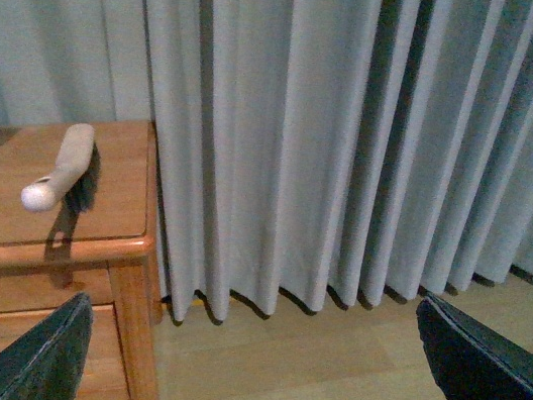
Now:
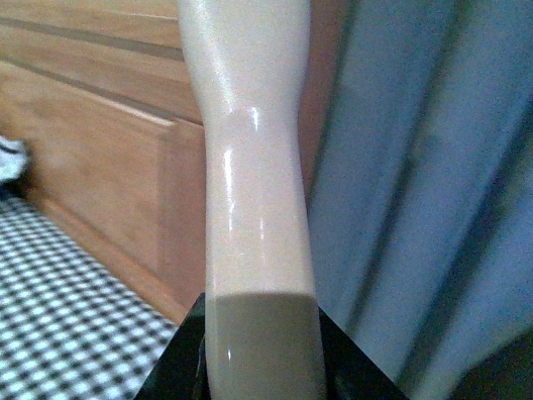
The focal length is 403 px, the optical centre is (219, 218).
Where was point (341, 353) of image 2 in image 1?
on the gripper
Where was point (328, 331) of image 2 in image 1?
on the gripper
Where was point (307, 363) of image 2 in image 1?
on the gripper
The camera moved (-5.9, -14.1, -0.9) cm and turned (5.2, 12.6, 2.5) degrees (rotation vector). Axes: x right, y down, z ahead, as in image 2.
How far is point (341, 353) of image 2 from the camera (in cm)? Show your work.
In image 1: it moves with the camera, so can't triangulate
Depth ≈ 7.6 cm
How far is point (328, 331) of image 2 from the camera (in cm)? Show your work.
In image 1: it moves with the camera, so can't triangulate
Depth ≈ 8.2 cm
